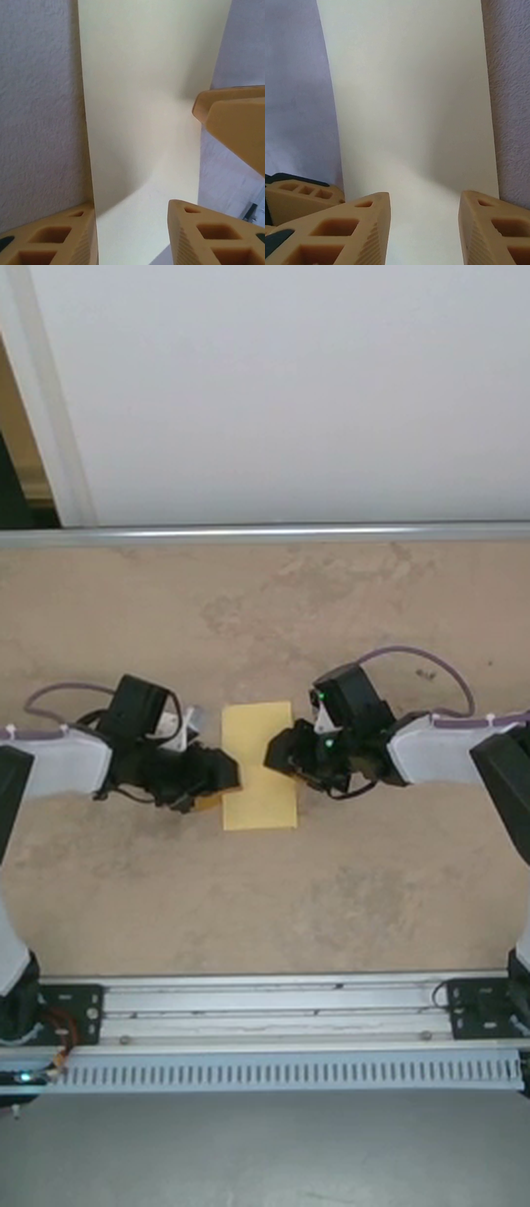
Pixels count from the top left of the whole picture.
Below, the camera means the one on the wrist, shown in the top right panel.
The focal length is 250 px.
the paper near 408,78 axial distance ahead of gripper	3 cm
